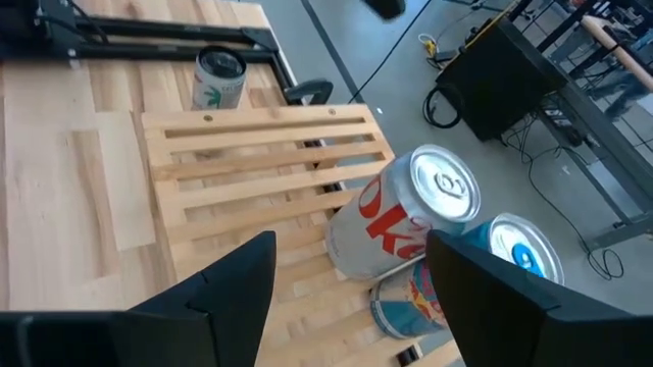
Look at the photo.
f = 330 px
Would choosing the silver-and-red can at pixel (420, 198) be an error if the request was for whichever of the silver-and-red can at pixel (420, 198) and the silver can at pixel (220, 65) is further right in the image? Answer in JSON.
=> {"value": "no"}
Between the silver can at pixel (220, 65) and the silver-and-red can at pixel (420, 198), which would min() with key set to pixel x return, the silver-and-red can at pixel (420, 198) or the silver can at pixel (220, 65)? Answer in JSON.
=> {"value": "the silver can"}
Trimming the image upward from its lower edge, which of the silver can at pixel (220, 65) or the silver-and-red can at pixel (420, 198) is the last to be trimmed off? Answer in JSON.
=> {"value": "the silver can"}
